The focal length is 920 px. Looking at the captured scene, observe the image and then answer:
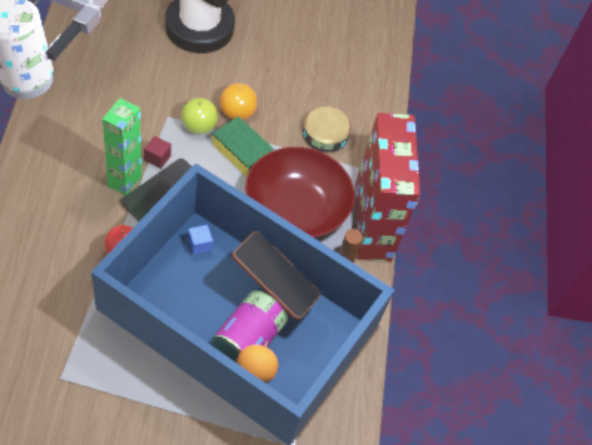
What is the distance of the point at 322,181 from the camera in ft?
5.389

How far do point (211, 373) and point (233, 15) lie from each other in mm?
767

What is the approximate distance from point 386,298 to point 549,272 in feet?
4.116

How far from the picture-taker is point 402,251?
2.539 metres

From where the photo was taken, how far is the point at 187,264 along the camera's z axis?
1529 millimetres

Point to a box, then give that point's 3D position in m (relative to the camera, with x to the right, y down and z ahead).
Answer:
(122,146), at (-0.278, -0.122, 1.475)

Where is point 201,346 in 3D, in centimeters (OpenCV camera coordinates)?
(-13.7, 17.9, 132.3)

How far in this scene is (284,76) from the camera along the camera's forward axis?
1786 mm

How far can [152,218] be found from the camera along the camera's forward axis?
1431 millimetres

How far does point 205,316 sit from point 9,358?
1.033ft

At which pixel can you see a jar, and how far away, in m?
(18,48), 1.199 m

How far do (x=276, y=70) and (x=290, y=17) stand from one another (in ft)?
0.475

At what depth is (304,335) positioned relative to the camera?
1484 mm

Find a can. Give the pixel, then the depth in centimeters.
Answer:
(327,129), 168.2 centimeters

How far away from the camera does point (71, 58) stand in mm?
1746

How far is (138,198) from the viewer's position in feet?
5.191

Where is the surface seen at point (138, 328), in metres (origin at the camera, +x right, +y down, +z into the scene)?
(-0.244, 0.164, 1.413)
